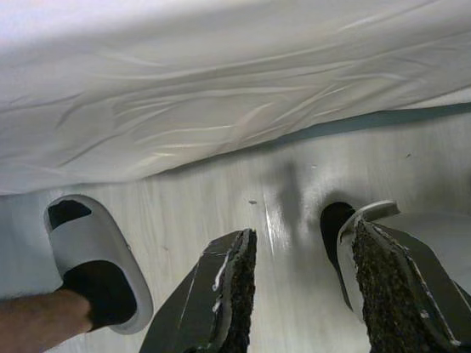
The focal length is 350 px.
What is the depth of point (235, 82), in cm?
23.2
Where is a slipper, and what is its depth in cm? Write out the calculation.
Location: (97, 267)
Edge pixels: (62, 198), (128, 334)
Apparent size = √((128 - 62)² + (334 - 198)²) = 151 px
Physical size ≈ 24.8 cm
Depth = focal length · physical size / apparent size = 350 · 24.8 / 151 = 57.5 cm
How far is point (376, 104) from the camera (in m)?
0.321
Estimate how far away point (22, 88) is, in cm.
19.5
